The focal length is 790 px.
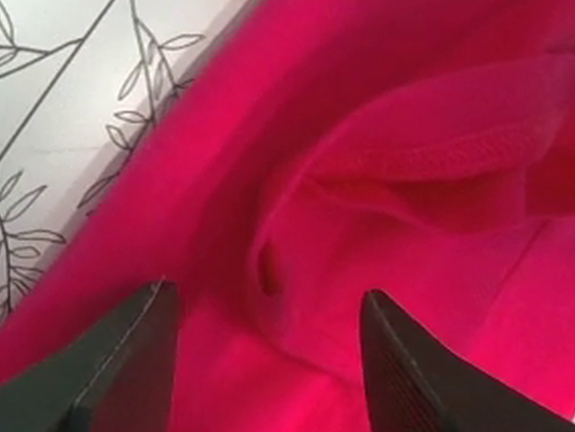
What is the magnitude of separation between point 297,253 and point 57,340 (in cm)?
5.7

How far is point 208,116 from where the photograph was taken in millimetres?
154

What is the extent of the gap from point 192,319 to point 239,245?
0.060ft

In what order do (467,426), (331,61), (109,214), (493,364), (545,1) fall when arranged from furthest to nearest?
(493,364) > (545,1) > (331,61) > (109,214) > (467,426)

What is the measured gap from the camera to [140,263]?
0.502 feet

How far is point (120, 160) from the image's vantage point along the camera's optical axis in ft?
0.49

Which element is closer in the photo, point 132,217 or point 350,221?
point 132,217

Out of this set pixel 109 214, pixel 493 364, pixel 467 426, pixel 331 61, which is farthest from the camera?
pixel 493 364

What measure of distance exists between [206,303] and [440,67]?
3.17 inches

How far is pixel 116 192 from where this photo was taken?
14.6cm

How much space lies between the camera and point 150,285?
0.14 meters

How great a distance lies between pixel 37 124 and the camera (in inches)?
5.33

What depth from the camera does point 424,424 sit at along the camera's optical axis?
0.08 meters

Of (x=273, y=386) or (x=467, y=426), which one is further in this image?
(x=273, y=386)

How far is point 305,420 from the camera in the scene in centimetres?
19.8

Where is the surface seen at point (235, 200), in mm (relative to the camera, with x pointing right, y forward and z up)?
(-11, 164, 3)

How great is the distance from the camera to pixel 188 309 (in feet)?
0.54

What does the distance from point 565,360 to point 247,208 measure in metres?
0.16

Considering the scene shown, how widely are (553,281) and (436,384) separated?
7.17 inches

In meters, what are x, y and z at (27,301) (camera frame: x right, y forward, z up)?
(-0.047, 0.142, -0.015)

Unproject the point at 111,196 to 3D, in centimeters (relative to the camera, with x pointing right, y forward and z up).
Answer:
(-3.3, 14.6, 0.4)

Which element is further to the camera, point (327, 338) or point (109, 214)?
point (327, 338)

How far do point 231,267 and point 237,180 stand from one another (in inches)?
0.76
